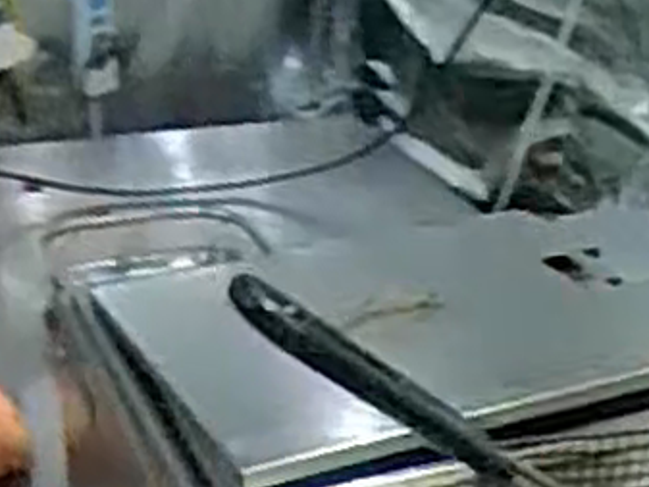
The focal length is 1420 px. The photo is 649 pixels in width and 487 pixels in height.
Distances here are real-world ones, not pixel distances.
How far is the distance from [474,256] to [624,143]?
639mm

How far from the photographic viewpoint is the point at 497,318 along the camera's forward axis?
99.1cm

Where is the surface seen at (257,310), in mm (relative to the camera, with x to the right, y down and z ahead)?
(-20, 20, 431)

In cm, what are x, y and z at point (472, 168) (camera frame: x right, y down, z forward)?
(19.9, -10.1, 192.0)

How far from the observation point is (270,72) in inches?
91.17

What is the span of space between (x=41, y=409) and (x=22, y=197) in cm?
27.1

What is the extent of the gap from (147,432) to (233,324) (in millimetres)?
128

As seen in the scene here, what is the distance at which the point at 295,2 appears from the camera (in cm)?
220.2

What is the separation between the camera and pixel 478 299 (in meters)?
0.990

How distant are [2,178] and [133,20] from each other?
85.9 cm

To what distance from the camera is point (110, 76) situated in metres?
2.040

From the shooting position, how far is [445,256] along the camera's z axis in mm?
1011

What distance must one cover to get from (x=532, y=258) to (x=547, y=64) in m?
0.720

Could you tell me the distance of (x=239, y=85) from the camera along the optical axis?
93.17 inches

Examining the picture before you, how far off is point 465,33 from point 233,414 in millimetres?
951

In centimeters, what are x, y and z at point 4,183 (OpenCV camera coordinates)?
(-36.0, -6.7, 160.0)

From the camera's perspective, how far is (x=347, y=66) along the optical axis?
2177 mm

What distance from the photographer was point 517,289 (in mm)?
985
